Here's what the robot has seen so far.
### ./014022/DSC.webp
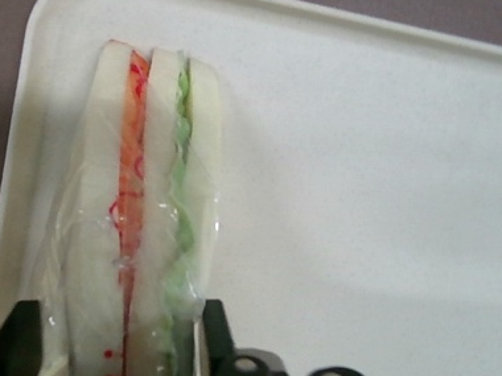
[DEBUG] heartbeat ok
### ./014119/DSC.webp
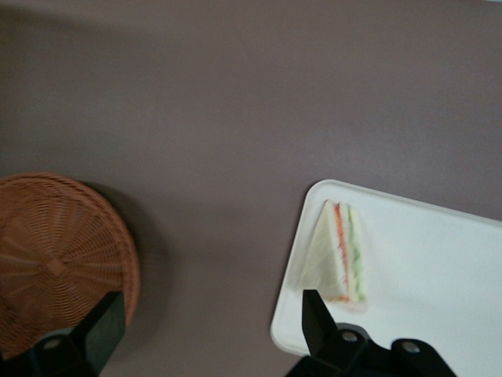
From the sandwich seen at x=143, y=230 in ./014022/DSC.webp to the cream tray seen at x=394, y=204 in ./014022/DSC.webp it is 125 mm.
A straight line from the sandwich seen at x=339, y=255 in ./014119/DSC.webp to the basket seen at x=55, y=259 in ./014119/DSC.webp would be 438 mm long.
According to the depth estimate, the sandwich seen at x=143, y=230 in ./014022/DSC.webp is 158 mm from the camera.
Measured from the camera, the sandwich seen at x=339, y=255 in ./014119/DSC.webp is 448 mm away.
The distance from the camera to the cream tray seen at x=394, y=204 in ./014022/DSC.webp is 237 mm.
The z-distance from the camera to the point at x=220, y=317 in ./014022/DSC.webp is 148 mm.
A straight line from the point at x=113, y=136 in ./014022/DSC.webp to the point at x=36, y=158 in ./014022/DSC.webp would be 65 mm long.
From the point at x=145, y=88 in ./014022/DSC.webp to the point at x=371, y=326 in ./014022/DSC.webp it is 150 mm.
